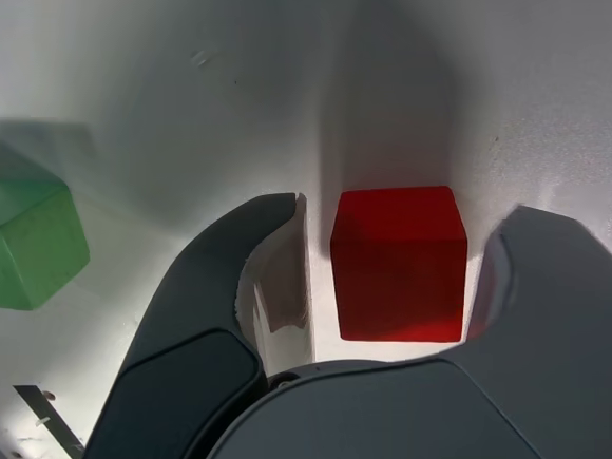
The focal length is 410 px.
Input: Check whether the camera can see a green cube. Format: JSON
Output: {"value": true}
Input: The surface at (x=423, y=187) or the surface at (x=164, y=332), which one's closer? Format: JSON
Output: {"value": "surface at (x=164, y=332)"}
Input: What's nearer the camera in this picture, the surface at (x=581, y=278) or the red cube? Format: JSON
Output: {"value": "surface at (x=581, y=278)"}
